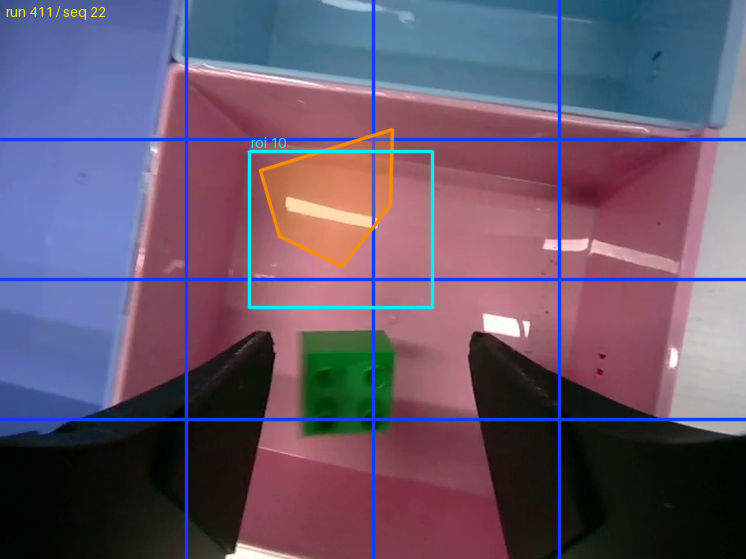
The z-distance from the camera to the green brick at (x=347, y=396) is 18 centimeters.
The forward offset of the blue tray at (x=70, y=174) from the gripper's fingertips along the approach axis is 10 centimeters.
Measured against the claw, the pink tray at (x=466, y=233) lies right.
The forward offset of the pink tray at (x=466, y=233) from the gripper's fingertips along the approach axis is 7 centimeters.
